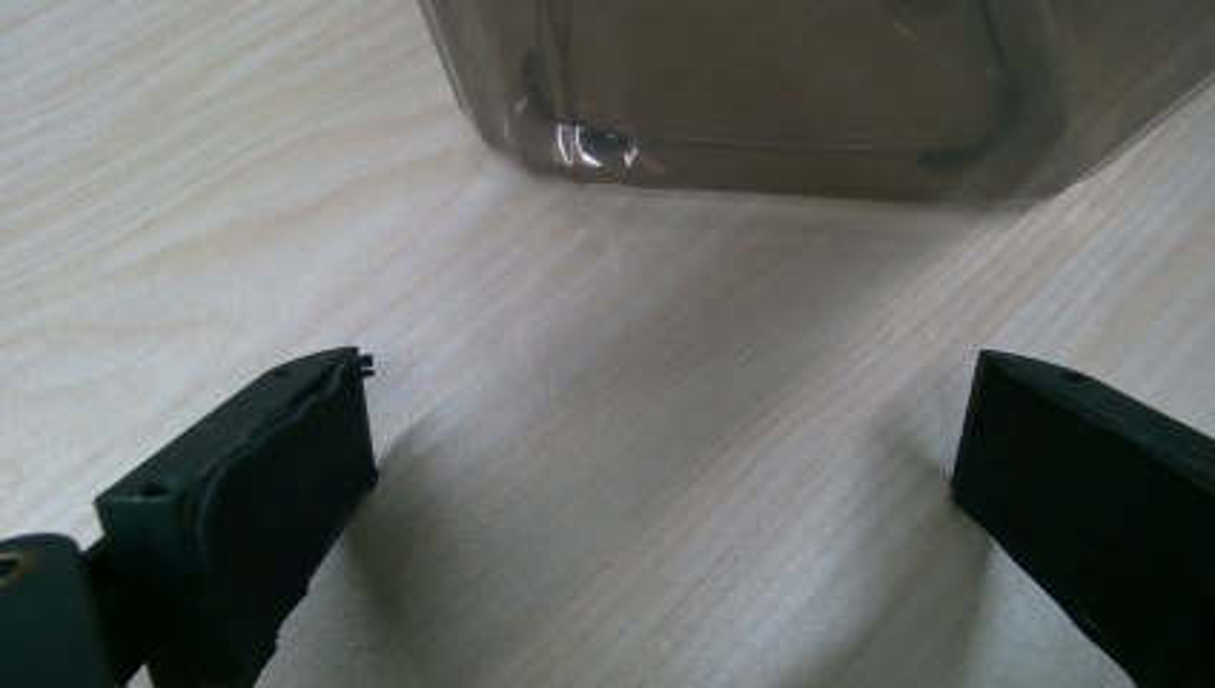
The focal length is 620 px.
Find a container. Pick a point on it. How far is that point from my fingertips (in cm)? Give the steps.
Where the fingertips would meet: at (660, 385), depth: about 11.4 cm
Container: at (800, 98), depth: about 13.5 cm
Ahead = object depth - fingertip depth = 13.5 - 11.4 = 2.1 cm
Right of the fingertips: about 3.2 cm
Down from the fingertips: about -6.1 cm
Straight-line distance = sqrt(ahead^2 + right^2 + down^2) = sqrt(2.1^2 + 3.2^2 + (-6.1)^2) = 7.2 cm
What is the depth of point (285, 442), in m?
0.07
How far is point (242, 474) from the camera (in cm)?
6.2
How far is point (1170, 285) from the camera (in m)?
0.12
